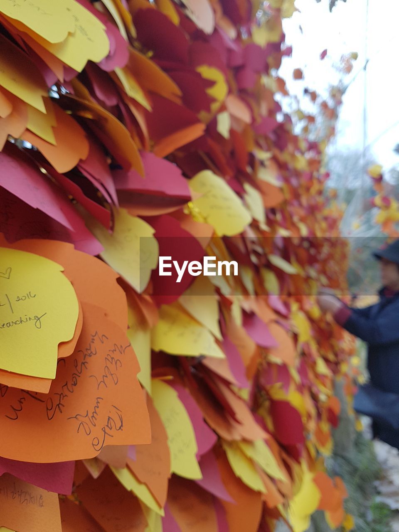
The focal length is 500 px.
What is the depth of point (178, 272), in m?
0.480
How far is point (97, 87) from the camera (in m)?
0.410
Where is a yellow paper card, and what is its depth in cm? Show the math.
Location: (176, 431)
Edges: (161, 381), (193, 479)
Apparent size = √((193 - 161)² + (479 - 381)²) = 103 px
True size ≈ 9.0 cm
Distance from the camera = focal length × true size / apparent size = 500 × 9.0 / 103 = 43.7 cm
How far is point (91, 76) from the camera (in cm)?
40.5
